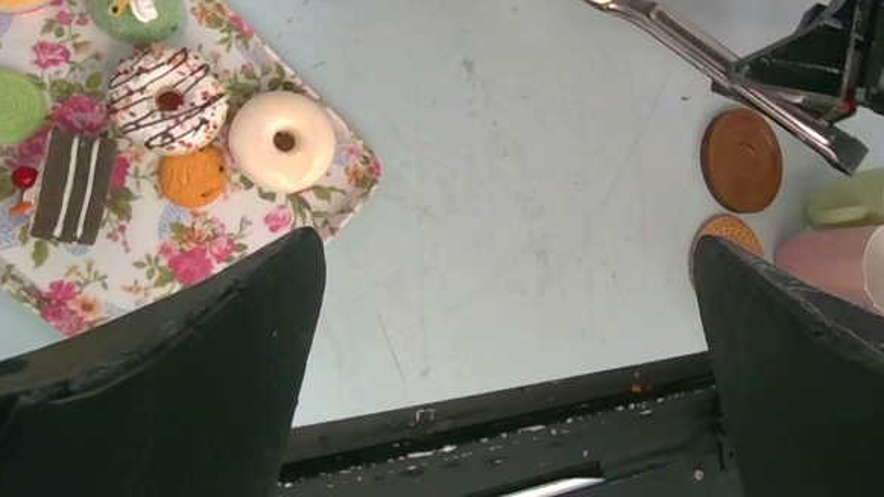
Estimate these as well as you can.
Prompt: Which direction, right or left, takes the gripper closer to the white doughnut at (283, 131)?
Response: Left

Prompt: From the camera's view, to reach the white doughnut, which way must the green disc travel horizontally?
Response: Right

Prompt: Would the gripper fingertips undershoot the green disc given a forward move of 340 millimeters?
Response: No

